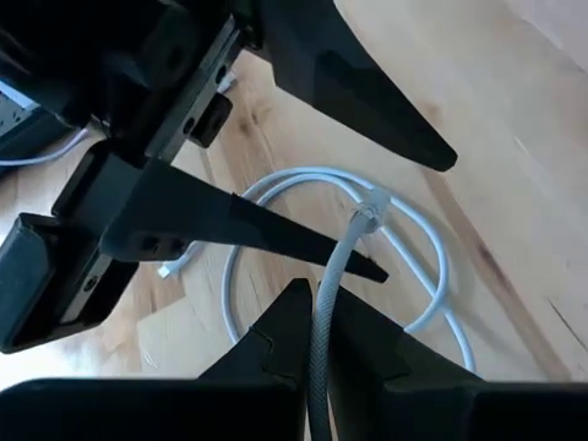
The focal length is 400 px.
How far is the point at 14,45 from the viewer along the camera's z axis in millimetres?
107

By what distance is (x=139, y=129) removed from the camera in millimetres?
120

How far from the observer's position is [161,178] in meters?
0.104

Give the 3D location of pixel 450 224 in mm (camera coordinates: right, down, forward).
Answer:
(81, 2, 210)

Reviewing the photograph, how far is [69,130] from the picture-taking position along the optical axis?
0.392 m

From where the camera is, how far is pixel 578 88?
0.209 m

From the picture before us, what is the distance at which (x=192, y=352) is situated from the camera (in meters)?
0.244

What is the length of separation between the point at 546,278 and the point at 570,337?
0.026 m

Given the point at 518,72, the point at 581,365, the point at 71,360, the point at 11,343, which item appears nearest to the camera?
the point at 11,343

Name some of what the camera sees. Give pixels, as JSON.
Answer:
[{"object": "cable", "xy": [341, 262]}]

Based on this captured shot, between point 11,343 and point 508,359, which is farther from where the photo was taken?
point 508,359

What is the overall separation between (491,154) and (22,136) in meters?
0.410

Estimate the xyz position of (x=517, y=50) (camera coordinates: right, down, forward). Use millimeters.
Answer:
(128, -97, 231)

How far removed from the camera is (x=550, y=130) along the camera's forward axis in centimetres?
20.7

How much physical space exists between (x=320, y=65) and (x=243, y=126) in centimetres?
19.2

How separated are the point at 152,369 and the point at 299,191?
0.149m

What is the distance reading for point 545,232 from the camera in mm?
190

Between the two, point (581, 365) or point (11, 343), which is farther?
point (581, 365)
